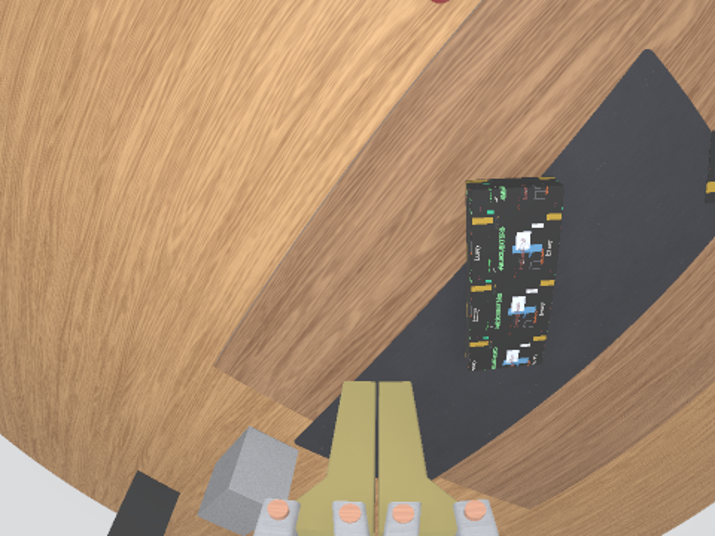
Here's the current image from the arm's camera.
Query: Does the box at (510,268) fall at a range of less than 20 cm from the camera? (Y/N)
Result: N
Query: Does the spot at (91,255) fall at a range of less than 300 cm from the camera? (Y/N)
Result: Y
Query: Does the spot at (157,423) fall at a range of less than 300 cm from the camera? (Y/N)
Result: Y
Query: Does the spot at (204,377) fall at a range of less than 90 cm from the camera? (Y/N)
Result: N
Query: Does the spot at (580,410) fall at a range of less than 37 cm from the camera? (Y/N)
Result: N
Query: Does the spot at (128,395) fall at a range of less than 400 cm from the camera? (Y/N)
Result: Y
